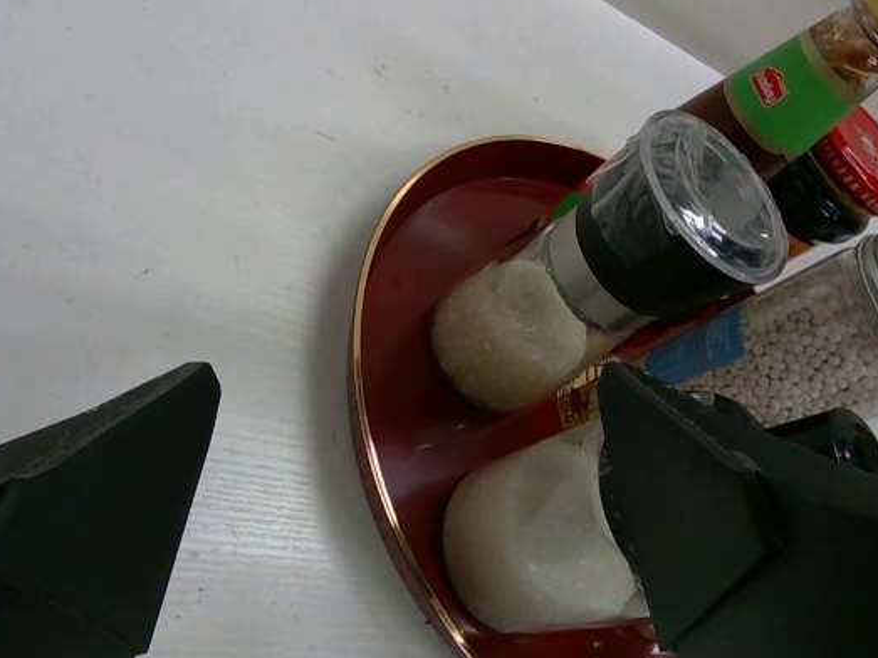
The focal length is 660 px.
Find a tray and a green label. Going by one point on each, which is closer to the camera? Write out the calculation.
Tray: at (480, 195), depth ≈ 34.9 cm
Green label: at (786, 98), depth ≈ 23.4 cm
Comparison: 23.4 < 34.9
Closer to the camera: green label
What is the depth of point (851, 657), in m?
0.07
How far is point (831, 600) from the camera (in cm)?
6.4
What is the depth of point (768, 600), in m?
0.08
